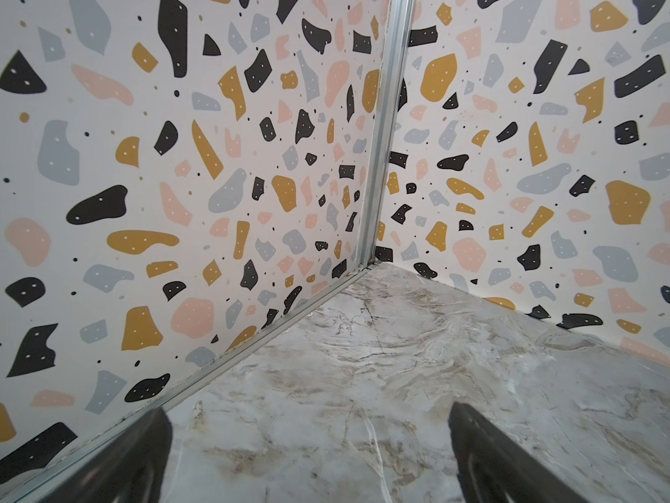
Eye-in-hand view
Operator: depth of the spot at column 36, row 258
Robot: approximately 8.1 inches
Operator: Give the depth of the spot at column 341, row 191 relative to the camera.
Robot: approximately 21.3 inches
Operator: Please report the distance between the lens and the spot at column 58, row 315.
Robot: approximately 8.9 inches
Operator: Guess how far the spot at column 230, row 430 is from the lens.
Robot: approximately 9.9 inches
